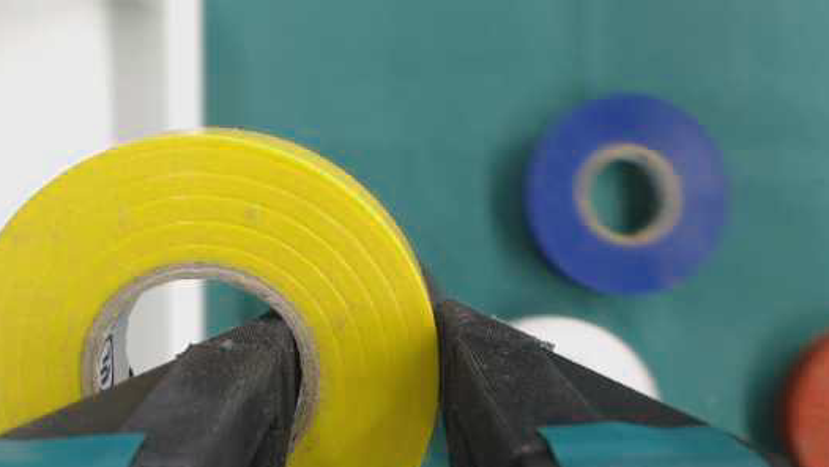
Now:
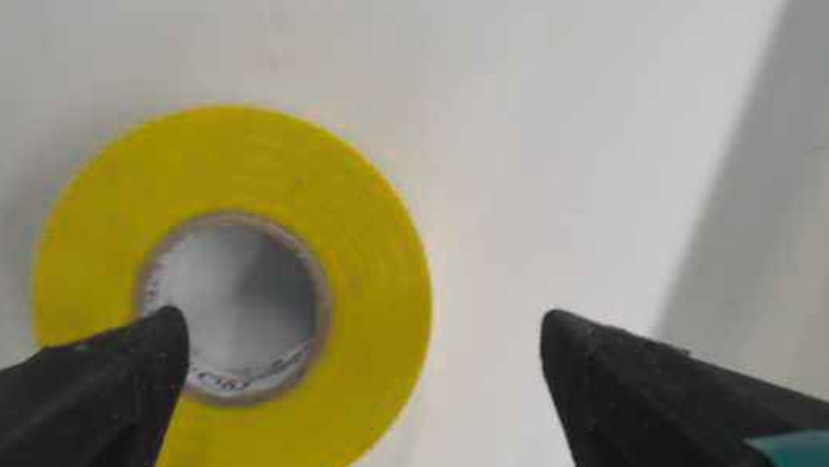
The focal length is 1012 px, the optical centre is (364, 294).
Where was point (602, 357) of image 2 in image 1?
on the gripper
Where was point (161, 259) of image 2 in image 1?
moved
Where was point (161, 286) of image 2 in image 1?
moved
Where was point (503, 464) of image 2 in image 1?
hidden
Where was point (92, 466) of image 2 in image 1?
on the gripper
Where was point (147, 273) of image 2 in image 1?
moved
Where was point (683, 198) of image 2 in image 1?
hidden
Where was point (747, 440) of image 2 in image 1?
on the gripper
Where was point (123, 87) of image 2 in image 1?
out of view
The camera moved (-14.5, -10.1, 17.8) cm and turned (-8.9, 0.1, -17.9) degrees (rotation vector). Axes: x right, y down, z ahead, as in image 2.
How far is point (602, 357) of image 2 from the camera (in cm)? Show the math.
In image 1: it moves with the camera, so can't triangulate
Estimated depth ~ 13.5 cm
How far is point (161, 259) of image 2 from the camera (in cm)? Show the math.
In image 1: it moved, so can't triangulate
Estimated depth ~ 19.3 cm
